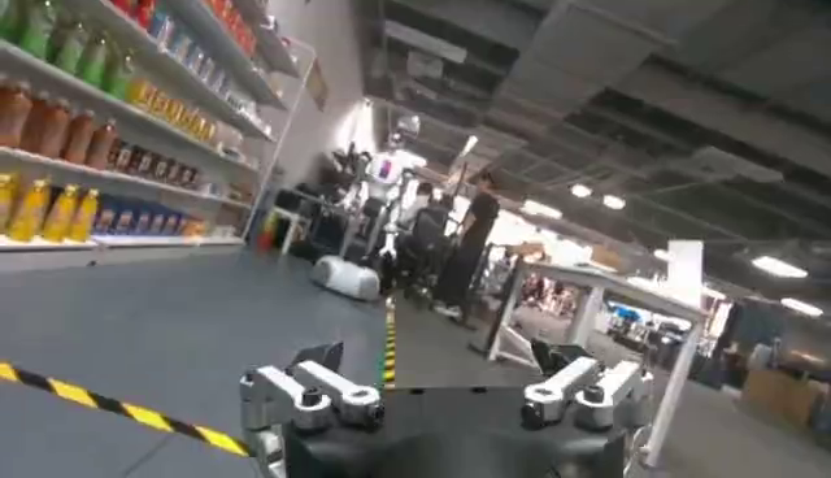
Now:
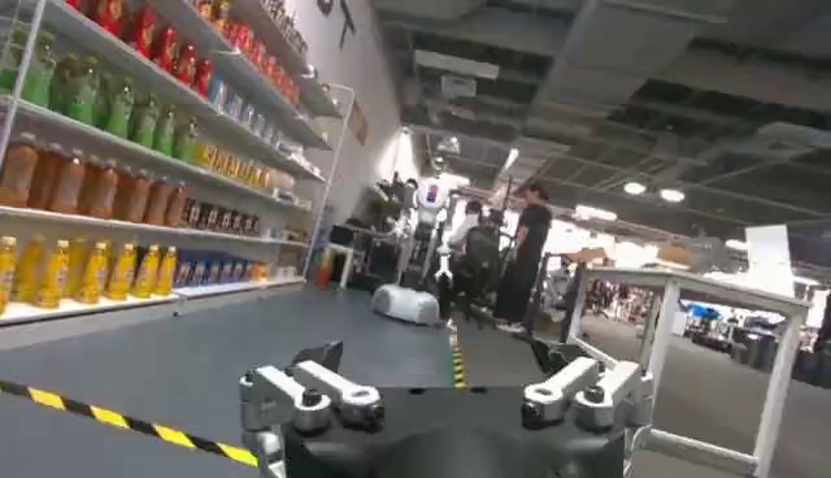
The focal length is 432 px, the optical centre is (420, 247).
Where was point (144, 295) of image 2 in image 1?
[56, 238]
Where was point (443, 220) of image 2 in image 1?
[394, 197]
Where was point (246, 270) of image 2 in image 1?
[179, 225]
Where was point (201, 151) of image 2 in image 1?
[138, 89]
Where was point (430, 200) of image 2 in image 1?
[382, 176]
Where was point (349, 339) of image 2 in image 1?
[287, 309]
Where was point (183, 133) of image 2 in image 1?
[117, 65]
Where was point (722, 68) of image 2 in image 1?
[672, 87]
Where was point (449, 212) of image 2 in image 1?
[401, 190]
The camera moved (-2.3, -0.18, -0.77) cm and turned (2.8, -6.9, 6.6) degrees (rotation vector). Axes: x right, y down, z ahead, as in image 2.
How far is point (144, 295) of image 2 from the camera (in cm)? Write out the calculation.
Match in image 1: (56, 238)
Lens distortion: small
With the camera's turn undone = (56, 238) rotated by (-2.8, 6.9, -6.6) degrees = (139, 295)
Parallax in x = 139 - 144 = -5 px, too small to triangulate
Estimated depth ≈ 195.5 cm
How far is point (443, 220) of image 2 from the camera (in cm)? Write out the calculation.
Match in image 1: (394, 197)
Lens distortion: small
With the camera's turn undone = (394, 197) rotated by (-2.8, 6.9, -6.6) degrees = (442, 219)
Parallax in x = 442 - 443 = -1 px, too small to triangulate
Estimated depth ≈ 427.1 cm
